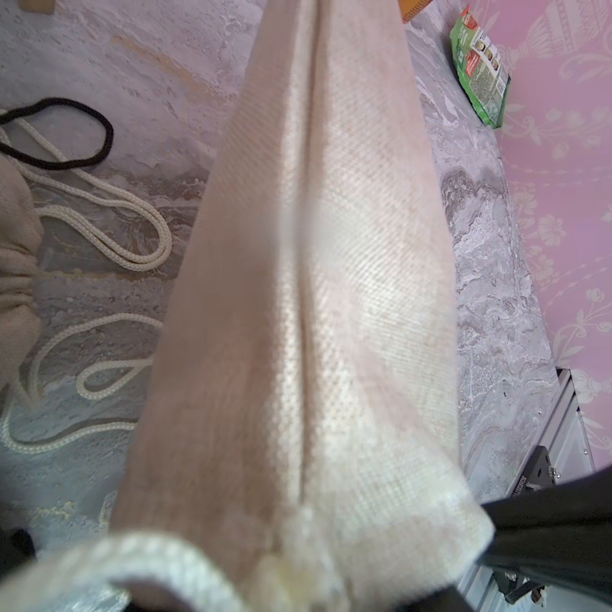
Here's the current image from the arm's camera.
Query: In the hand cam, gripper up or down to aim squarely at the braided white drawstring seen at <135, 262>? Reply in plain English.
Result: Up, in the camera frame.
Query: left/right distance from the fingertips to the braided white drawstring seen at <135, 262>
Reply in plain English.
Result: Best guess: 90 millimeters to the left.
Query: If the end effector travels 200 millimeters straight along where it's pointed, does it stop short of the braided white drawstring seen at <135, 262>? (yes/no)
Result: no
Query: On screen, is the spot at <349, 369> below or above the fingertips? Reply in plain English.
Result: In the photo, the spot at <349, 369> is above the fingertips.
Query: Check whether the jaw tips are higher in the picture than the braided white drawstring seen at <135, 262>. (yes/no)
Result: No.
